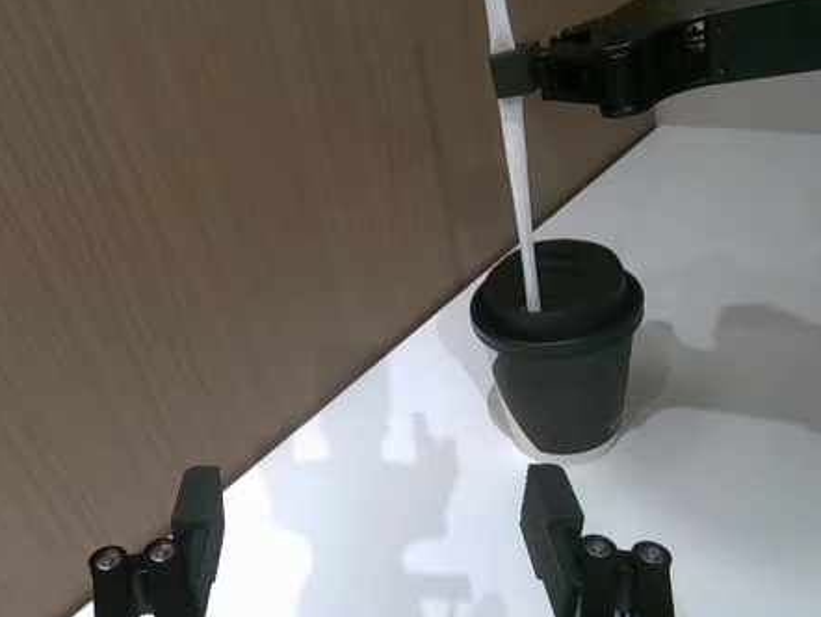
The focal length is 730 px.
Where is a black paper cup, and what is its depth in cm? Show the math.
Pixel: (561, 365)
Opposite edges: (495, 374), (642, 320)
Size in the image = √((642 − 495)² + (374 − 320)²) = 157 px
Physical size ≈ 7.8 cm
Depth = focal length × physical size / size in the image = 730 × 7.8 / 157 = 36.3 cm
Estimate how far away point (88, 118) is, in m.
0.35
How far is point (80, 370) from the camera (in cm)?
38.1
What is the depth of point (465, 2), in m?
0.52
